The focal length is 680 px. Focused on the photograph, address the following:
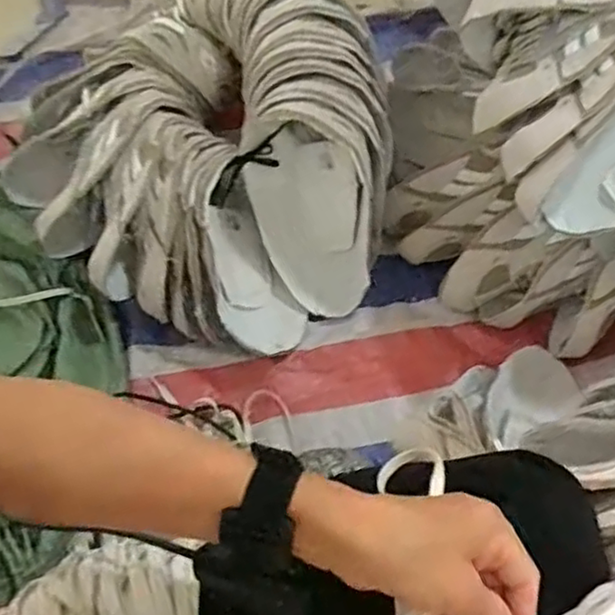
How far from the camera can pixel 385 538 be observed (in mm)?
329

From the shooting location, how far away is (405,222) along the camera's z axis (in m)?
0.797

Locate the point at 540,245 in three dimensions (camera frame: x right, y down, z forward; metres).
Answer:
(0.261, -0.070, 0.727)

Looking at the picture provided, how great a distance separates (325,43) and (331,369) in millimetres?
388

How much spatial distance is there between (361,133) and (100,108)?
325mm

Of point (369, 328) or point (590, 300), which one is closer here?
point (590, 300)

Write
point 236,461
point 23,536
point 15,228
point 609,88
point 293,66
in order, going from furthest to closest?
point 15,228, point 293,66, point 23,536, point 609,88, point 236,461

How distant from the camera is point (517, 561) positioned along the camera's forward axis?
34.5 cm

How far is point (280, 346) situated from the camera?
80.3cm

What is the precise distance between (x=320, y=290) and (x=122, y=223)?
23.7cm

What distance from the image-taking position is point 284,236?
2.688ft

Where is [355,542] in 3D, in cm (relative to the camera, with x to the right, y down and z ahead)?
(2.4, 11.0, 32.9)

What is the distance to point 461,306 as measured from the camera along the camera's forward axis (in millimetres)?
767

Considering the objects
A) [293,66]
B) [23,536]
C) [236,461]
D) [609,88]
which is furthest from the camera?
[293,66]

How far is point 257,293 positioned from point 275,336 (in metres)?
0.059

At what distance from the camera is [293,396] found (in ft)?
2.579

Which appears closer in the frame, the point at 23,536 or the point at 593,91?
the point at 593,91

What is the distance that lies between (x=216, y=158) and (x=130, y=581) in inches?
20.12

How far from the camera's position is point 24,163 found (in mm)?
857

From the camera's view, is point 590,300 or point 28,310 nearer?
point 590,300

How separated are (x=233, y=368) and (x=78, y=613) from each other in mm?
418

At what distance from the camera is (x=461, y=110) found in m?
0.862

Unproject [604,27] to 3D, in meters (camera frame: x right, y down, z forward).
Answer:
(0.305, -0.288, 0.641)
